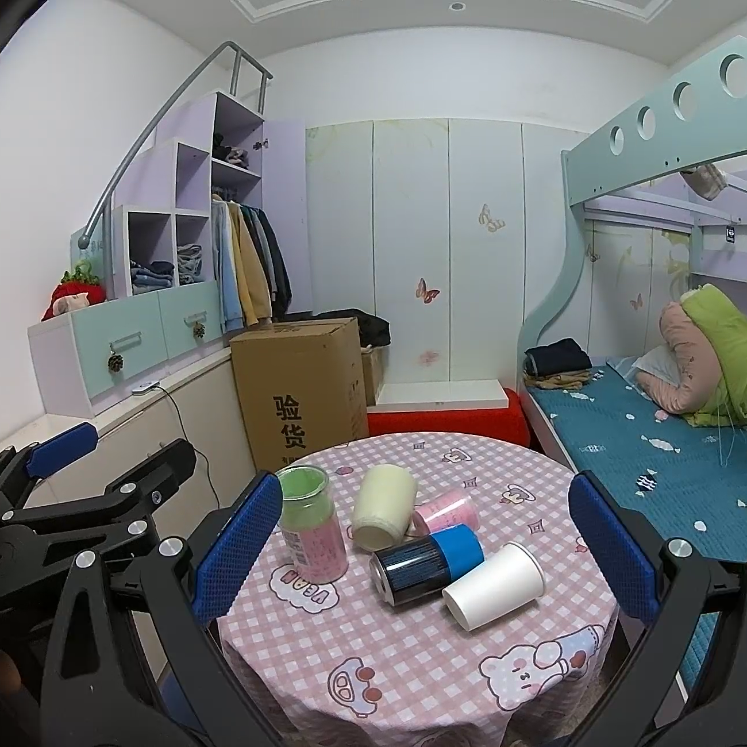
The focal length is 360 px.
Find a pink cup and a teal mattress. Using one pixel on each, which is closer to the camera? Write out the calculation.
Pink cup: at (454, 509), depth ~ 40.8 cm
Teal mattress: at (661, 468), depth ~ 94.2 cm
Depths: 40.8 < 94.2
Answer: pink cup
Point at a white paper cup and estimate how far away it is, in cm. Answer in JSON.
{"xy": [508, 579], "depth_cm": 29.0}
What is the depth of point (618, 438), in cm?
115.5
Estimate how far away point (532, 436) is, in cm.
164.7
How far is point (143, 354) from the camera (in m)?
0.850
